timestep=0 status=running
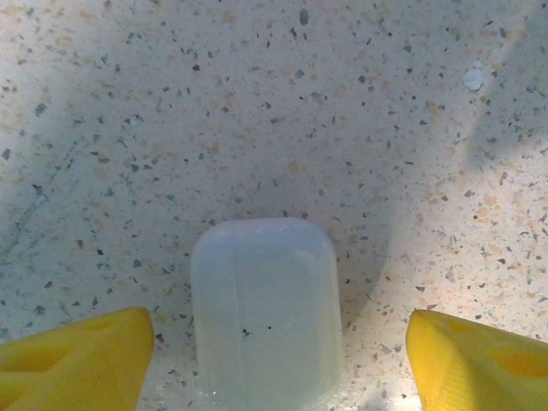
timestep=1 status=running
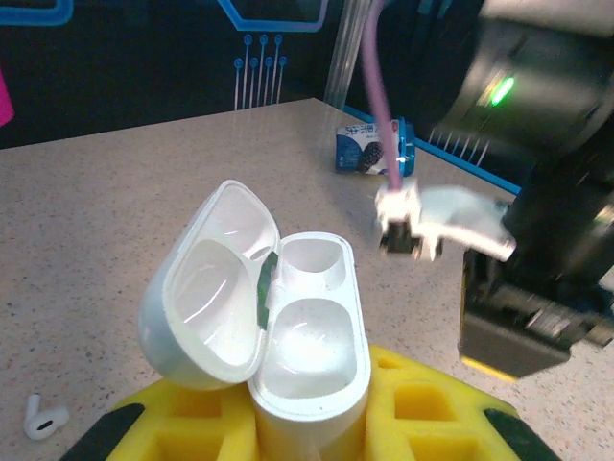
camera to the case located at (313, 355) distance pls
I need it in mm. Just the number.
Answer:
68
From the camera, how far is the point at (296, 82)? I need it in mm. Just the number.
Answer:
795
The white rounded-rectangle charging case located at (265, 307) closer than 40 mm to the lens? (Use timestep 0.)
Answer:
no
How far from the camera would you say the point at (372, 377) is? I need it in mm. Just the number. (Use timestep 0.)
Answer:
115
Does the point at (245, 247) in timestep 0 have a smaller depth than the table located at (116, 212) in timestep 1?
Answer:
yes
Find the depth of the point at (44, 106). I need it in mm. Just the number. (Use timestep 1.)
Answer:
479
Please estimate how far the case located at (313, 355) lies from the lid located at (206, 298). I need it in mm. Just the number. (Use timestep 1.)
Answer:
22
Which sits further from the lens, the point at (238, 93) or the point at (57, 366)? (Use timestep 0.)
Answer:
point at (238, 93)
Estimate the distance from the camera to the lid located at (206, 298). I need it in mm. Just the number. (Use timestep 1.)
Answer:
63
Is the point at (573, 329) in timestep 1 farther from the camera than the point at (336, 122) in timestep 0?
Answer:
yes
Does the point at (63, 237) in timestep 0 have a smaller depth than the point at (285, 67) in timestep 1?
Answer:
yes
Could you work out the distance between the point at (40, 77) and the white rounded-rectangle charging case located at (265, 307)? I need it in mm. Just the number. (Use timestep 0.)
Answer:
107
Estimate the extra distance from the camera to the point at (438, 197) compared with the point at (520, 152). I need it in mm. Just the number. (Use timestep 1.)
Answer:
70
